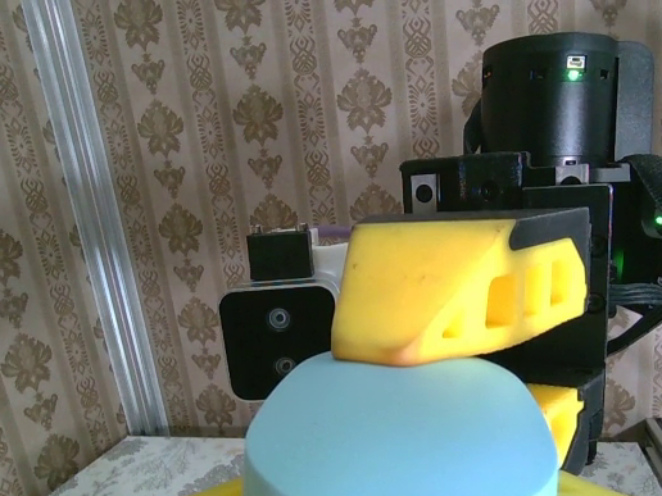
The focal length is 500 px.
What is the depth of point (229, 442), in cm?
69.1
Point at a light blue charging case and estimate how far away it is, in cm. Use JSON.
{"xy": [403, 483], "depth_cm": 5.5}
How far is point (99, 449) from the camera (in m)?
0.705
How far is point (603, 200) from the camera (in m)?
0.131
